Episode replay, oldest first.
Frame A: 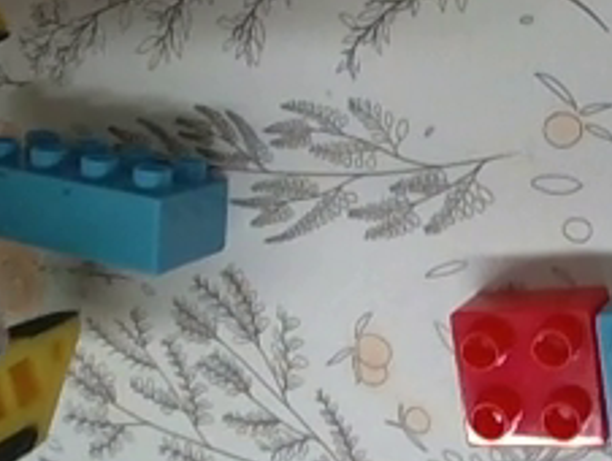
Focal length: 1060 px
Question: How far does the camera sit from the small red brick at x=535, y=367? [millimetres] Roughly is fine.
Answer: 232

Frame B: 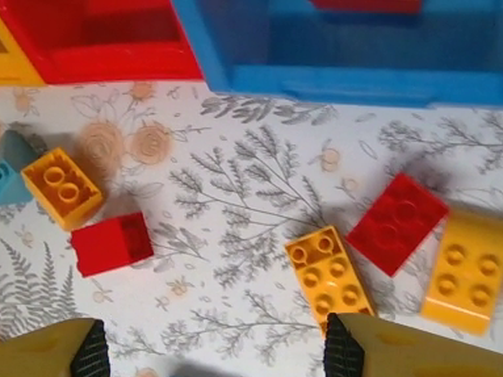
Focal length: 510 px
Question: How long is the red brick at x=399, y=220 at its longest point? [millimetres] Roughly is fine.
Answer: 48

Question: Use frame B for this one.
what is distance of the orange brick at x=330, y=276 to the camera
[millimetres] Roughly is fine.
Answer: 285

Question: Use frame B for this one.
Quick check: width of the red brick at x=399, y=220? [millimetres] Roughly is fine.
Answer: 31

